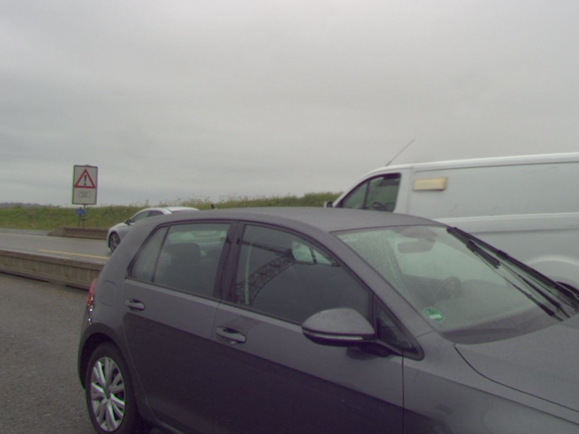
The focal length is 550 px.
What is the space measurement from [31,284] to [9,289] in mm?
689

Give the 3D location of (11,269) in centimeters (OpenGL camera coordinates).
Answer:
(-596, -108, -1218)

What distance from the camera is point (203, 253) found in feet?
14.9

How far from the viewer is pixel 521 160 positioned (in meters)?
5.32

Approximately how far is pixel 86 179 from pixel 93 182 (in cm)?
45

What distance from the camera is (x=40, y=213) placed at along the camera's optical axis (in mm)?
50333

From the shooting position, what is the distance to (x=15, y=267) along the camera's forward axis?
1218 cm

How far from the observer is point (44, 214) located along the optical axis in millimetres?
49610

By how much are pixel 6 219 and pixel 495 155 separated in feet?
180

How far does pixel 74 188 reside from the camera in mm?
29214

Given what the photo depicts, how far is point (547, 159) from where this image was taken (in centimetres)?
515

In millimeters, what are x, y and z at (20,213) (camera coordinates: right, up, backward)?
(-25195, 398, -52834)

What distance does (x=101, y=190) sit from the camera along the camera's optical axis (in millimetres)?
29806

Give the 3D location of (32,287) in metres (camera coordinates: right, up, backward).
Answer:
(-4.77, -1.26, -10.55)

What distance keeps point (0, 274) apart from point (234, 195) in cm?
2464

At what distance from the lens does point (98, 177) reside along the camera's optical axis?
1268 inches
